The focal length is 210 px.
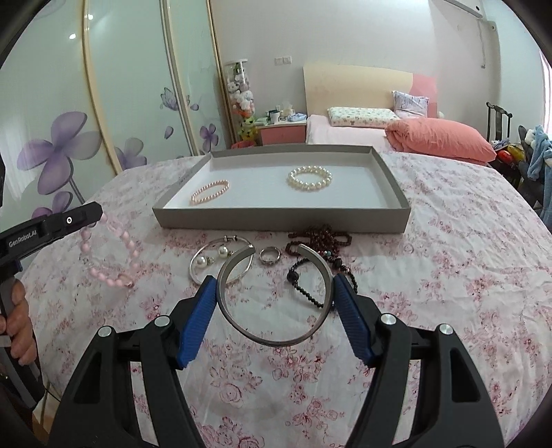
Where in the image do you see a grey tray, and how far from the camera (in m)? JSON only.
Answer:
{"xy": [276, 217], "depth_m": 0.227}

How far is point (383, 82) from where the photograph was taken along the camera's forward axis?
1.595 metres

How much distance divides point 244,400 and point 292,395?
0.033 metres

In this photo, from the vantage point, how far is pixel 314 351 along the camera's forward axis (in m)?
0.134

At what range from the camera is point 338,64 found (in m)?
1.636

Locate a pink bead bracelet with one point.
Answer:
(110, 255)

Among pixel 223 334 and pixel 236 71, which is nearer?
pixel 223 334

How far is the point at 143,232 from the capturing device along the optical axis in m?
0.277

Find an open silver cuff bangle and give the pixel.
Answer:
(273,296)

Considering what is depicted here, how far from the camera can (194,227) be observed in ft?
0.864

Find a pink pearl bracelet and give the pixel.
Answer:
(210,192)

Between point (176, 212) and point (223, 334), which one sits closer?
point (223, 334)

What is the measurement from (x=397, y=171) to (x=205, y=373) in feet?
1.311

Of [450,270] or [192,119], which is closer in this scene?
[450,270]

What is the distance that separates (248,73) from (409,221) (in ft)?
7.580

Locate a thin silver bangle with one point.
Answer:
[221,265]

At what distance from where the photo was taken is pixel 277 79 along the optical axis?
6.057 feet

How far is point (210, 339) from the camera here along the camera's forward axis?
0.149 meters

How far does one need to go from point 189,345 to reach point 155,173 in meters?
0.523

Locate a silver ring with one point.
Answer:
(270, 257)

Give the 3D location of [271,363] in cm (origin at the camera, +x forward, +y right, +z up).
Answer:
(13.0, -0.3, -10.1)

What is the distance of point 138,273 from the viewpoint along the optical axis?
0.212 metres

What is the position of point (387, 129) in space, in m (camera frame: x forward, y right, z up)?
(1.287, 0.818, 0.686)
